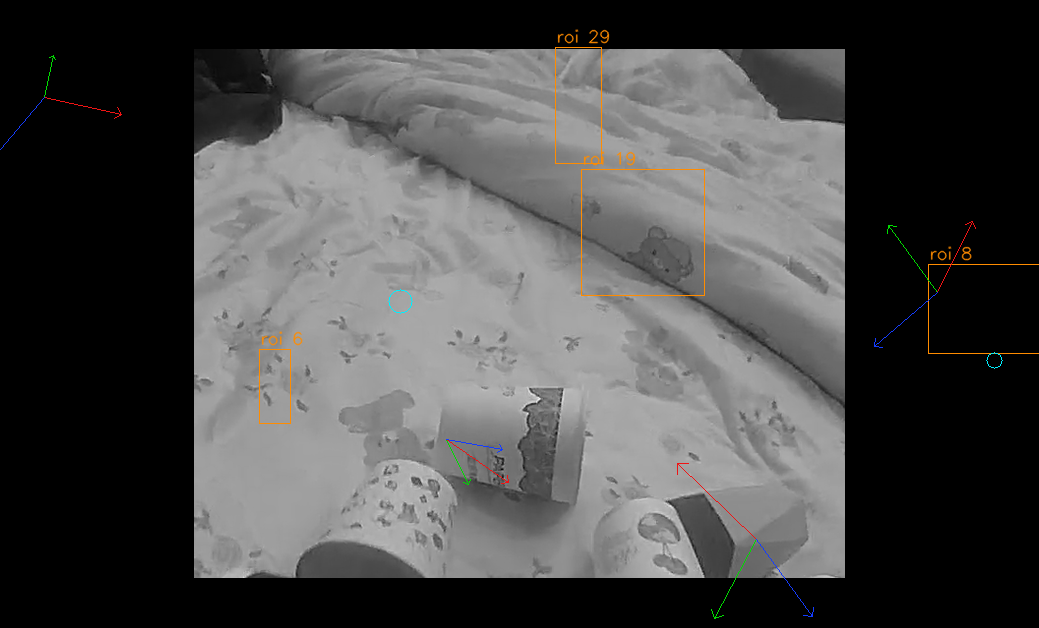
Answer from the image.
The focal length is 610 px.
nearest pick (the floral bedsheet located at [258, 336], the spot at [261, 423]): spot at [261, 423]
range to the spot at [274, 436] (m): 0.341
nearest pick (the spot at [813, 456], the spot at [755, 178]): spot at [813, 456]
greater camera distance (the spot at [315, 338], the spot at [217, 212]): spot at [217, 212]
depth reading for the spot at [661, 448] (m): 0.434
